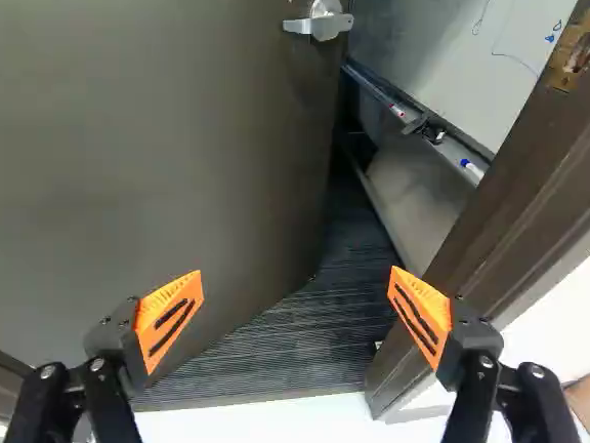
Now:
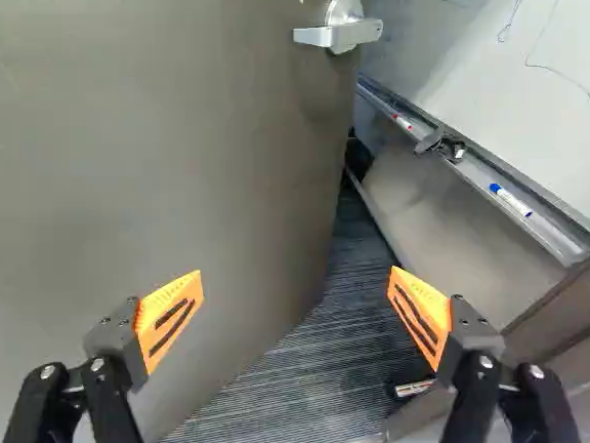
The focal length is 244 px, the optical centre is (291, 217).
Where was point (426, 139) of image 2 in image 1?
[413, 123]
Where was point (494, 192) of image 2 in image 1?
[463, 166]
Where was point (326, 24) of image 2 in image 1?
[309, 16]
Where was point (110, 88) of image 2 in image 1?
[154, 57]
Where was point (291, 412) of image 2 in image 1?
[282, 359]
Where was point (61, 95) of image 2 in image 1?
[125, 59]
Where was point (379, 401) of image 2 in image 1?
[361, 356]
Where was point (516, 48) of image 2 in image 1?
[485, 40]
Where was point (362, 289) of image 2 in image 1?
[356, 266]
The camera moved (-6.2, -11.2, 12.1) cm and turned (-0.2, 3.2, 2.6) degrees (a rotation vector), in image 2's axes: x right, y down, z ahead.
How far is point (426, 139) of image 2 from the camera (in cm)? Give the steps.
Match in image 1: (413, 123)
Lens distortion: small
Corrected for the turn = (413, 123) rotated by (0.2, -3.2, -2.6) degrees = (392, 119)
Disparity in x = 392 - 426 = -34 px
Pixels from centre = 392 - 291 = 101 px
Depth = (focal length * move right - pixels from centre * move ahead) / disparity = (244 * (-6.2) - 101 * 12.1) / (-34) = (-1512.8 - 1222.1) / (-34) = -2734.9 / (-34) = 80.4 cm
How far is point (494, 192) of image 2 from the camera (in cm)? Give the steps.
Match in image 1: (463, 166)
Lens distortion: small
Corrected for the turn = (463, 166) rotated by (0.2, -3.2, -2.6) degrees = (441, 160)
Disparity in x = 441 - 494 = -53 px
Pixels from centre = 441 - 291 = 150 px
Depth = (focal length * move right - pixels from centre * move ahead) / disparity = (244 * (-6.2) - 150 * 12.1) / (-53) = (-1512.8 - 1815) / (-53) = -3327.8 / (-53) = 62.8 cm
